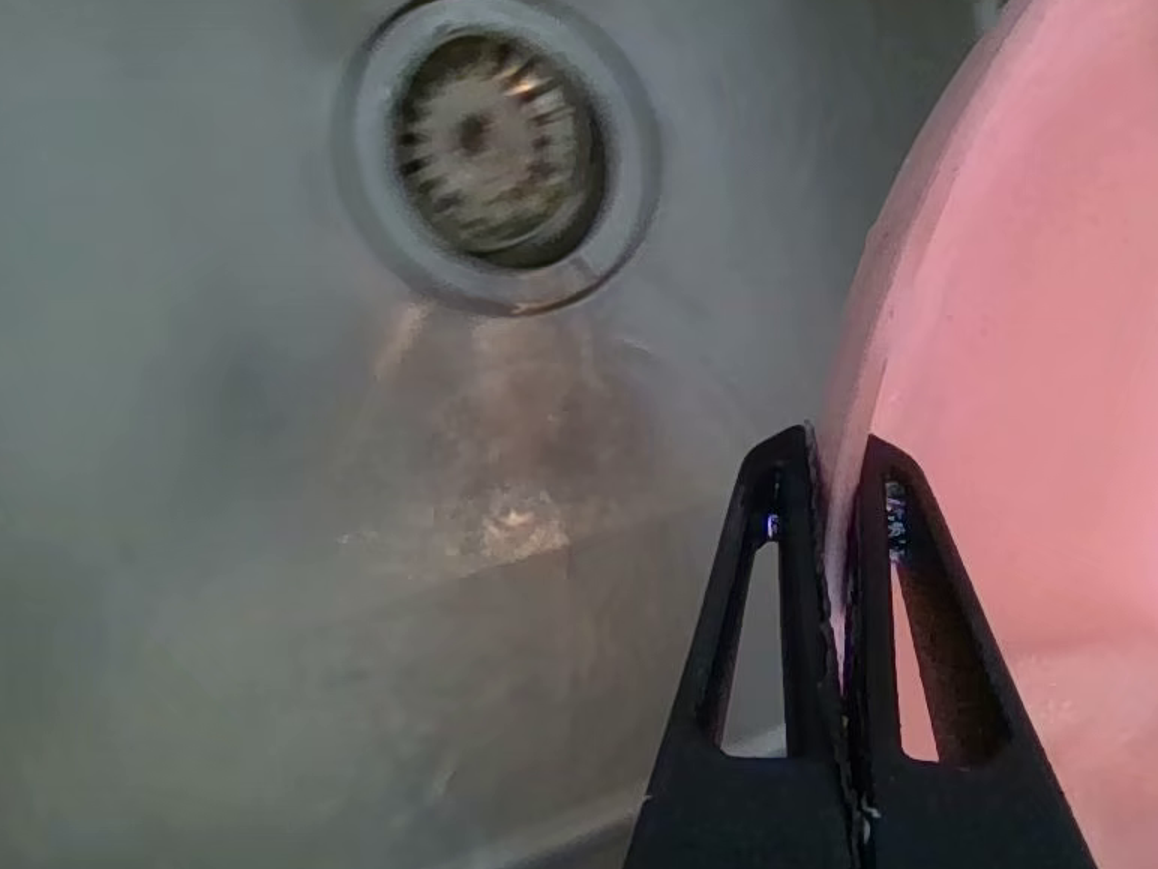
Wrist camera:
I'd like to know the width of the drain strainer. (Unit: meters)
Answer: About 0.083 meters
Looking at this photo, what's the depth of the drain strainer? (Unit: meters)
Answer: About 0.364 meters
